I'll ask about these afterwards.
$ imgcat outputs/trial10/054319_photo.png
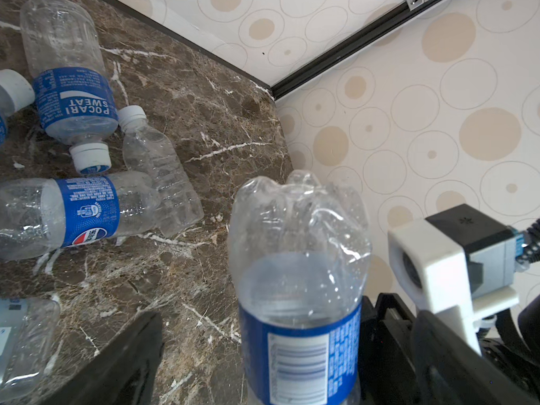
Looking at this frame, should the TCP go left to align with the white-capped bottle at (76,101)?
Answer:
Yes
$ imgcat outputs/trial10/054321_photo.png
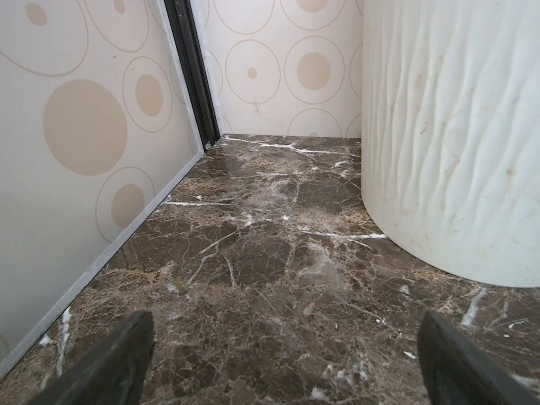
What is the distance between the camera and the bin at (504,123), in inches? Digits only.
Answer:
6.0
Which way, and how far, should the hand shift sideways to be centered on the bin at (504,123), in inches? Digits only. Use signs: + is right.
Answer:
5.0
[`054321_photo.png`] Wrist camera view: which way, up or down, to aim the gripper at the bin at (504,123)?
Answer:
up
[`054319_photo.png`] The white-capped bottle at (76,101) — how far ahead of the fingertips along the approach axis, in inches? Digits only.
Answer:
7.6
